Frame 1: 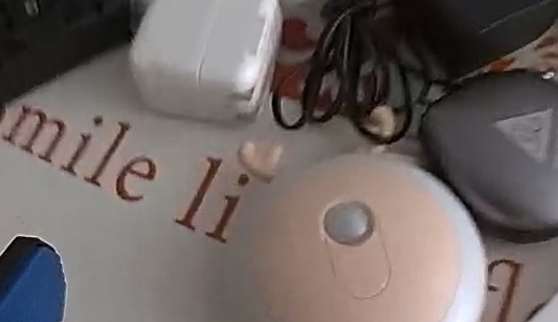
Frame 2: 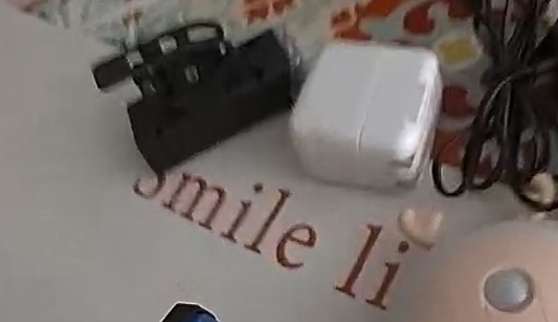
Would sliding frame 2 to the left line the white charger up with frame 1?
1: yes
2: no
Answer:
1
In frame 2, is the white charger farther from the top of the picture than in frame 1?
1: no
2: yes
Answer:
2
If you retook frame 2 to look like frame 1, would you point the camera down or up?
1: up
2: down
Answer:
2
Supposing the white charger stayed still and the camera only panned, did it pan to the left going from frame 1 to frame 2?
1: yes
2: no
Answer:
1
